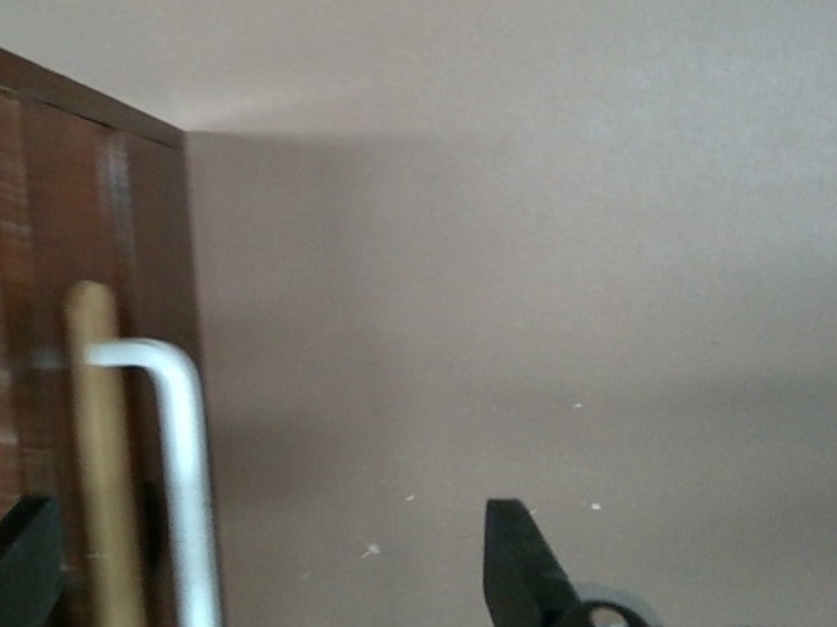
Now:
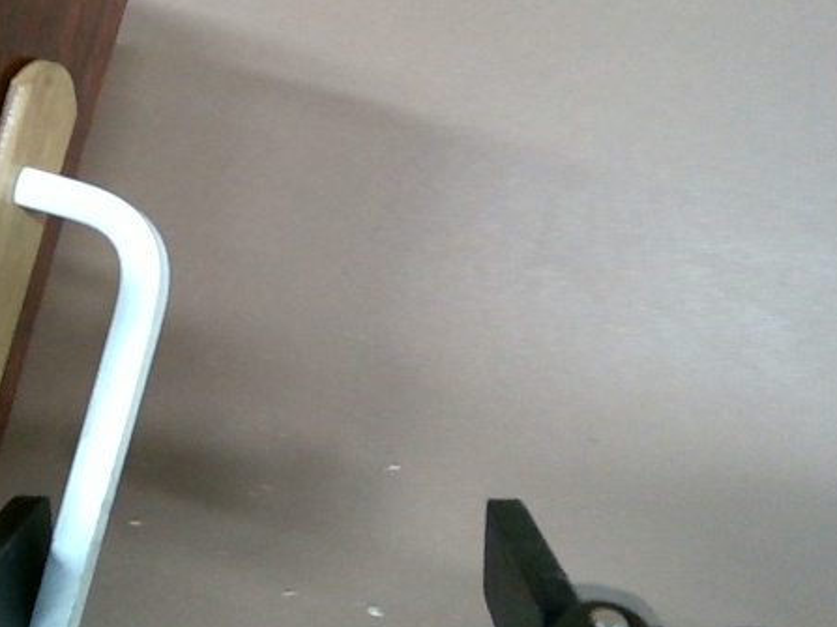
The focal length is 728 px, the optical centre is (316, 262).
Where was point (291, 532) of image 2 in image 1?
[520, 471]
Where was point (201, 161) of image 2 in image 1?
[373, 239]
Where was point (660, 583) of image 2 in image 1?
[788, 427]
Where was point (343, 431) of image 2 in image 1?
[534, 392]
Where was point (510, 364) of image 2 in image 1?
[637, 310]
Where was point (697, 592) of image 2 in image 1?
[817, 425]
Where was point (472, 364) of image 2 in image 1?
[611, 319]
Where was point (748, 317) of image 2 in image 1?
[799, 224]
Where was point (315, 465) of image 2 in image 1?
[522, 421]
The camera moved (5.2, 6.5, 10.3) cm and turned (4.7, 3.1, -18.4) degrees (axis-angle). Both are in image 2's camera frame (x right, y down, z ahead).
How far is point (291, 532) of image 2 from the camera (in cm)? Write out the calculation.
In image 1: (520, 471)
Lens distortion: small
Without the rotation = (520, 471) rotated by (-4.7, -3.1, 18.4) degrees = (397, 583)
Parallax in x = 397 - 291 = 106 px
Pixels from centre = 397 - 316 = 81 px
Depth = (focal length · move right - pixels from centre · move ahead) / parallax = (728 · 5.2 - 81 · 10.3) / 106 = (3785.6 - 834.3) / 106 = 2951.3 / 106 = 27.8 cm
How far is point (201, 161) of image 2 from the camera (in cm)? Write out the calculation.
In image 1: (373, 239)
Lens distortion: small
Without the rotation = (373, 239) rotated by (-4.7, -3.1, 18.4) degrees = (329, 311)
Parallax in y = 311 - 161 = 150 px
Pixels from centre = 311 - 262 = 49 px
Depth = (focal length · move down - pixels from centre · move ahead) / parallax = (728 · 6.5 - 49 · 10.3) / 150 = (4732 - 504.7) / 150 = 4227.3 / 150 = 28.2 cm
